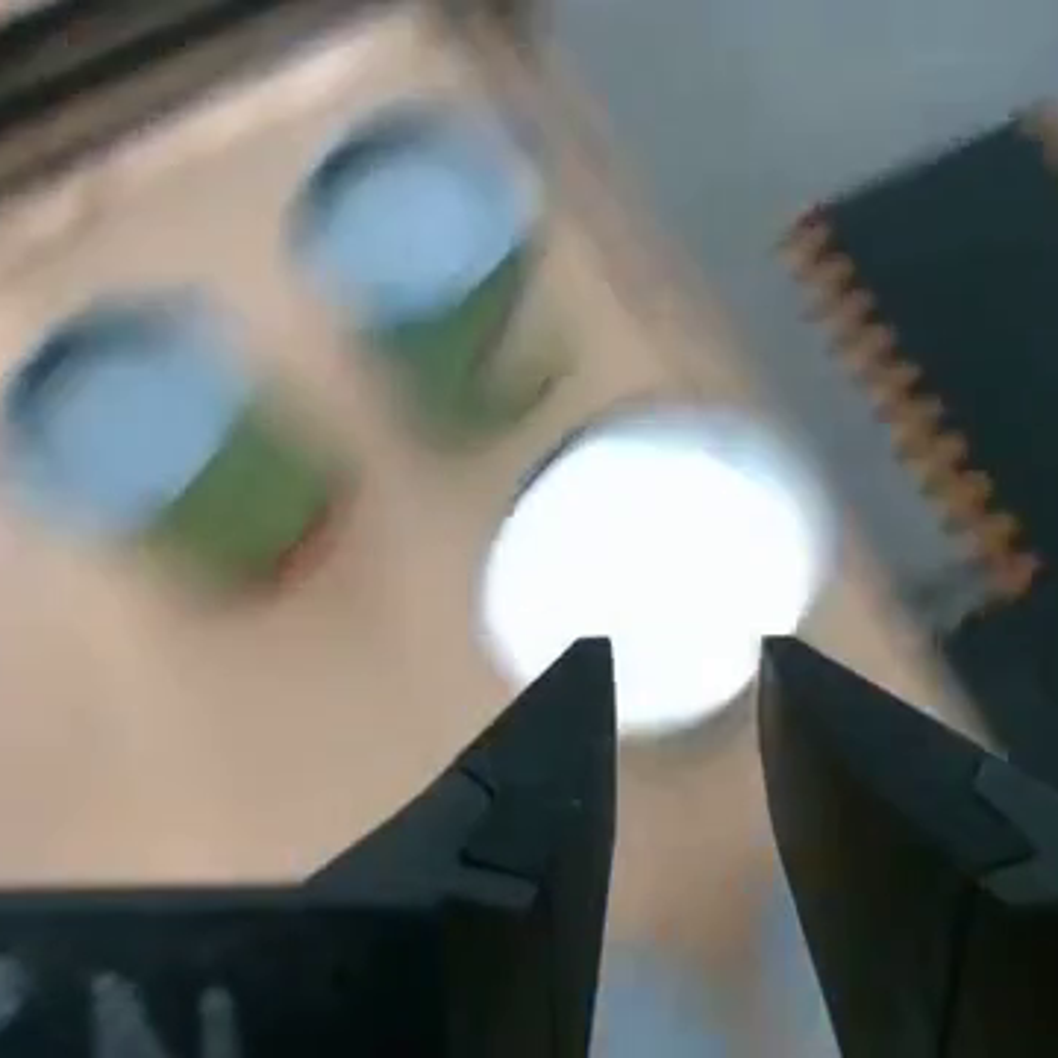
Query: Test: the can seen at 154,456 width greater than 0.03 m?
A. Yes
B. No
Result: A
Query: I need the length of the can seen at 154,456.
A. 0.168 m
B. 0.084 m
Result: B
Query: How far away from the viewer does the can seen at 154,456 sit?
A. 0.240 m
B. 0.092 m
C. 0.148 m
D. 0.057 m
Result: A
